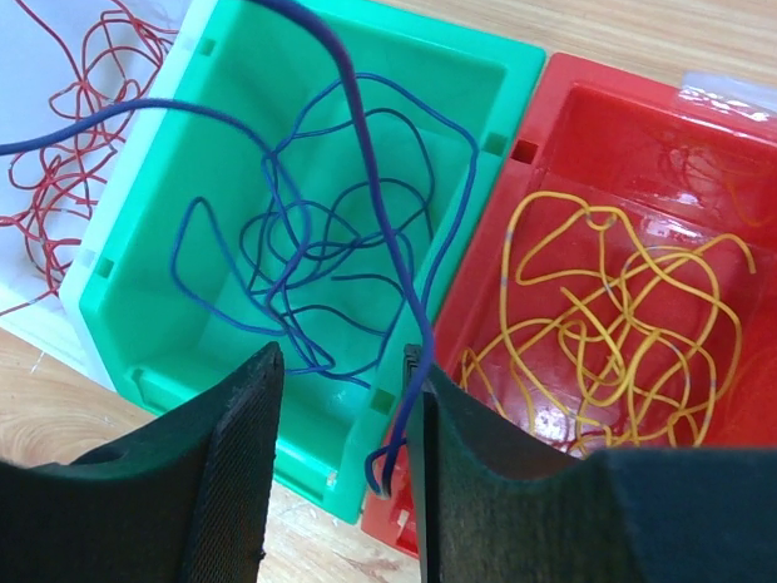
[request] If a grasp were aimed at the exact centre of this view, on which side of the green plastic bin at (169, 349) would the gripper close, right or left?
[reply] right
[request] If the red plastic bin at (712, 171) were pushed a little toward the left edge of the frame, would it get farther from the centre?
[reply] no
